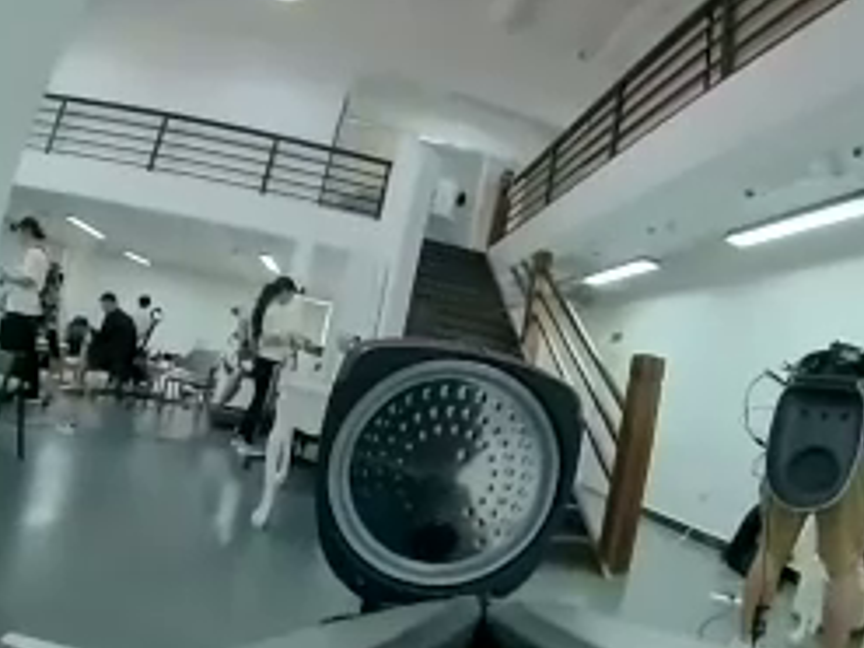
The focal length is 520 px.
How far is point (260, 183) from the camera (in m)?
5.736
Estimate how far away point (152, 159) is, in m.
5.269
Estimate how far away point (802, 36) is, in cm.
201.0
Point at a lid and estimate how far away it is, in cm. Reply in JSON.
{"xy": [442, 474], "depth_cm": 51.4}
